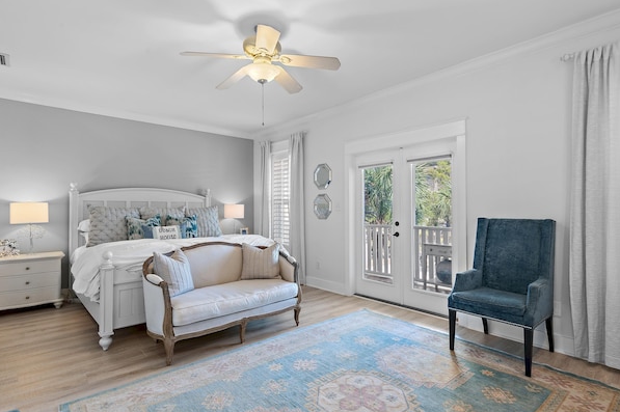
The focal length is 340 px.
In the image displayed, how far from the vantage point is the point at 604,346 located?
104 inches

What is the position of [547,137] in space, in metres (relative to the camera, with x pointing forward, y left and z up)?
(3.04, -2.13, 0.61)

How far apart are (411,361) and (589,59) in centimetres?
286

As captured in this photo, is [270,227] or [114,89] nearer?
[114,89]

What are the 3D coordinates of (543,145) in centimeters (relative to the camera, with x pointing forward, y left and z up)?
(307, -211, 54)

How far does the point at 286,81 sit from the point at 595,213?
109 inches

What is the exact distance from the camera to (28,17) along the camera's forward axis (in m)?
2.63

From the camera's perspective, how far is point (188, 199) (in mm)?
5638

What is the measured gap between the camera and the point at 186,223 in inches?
186

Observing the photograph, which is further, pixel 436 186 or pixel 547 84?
pixel 436 186

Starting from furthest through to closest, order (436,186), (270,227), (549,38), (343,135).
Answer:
(270,227) → (343,135) → (436,186) → (549,38)

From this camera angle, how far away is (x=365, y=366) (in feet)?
8.73

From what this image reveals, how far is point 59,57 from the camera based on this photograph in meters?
3.32

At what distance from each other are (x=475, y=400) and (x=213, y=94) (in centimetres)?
423

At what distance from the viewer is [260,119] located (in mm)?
5639

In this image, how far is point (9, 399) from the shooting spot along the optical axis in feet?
7.29

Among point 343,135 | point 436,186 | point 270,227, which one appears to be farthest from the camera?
point 270,227

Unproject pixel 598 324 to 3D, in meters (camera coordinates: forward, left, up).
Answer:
(2.70, -2.30, -0.95)

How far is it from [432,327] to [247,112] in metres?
3.91

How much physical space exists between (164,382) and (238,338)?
3.07 feet

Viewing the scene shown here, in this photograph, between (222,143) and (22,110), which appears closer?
(22,110)

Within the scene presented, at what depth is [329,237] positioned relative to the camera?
5129mm

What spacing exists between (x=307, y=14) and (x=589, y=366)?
3.54 meters
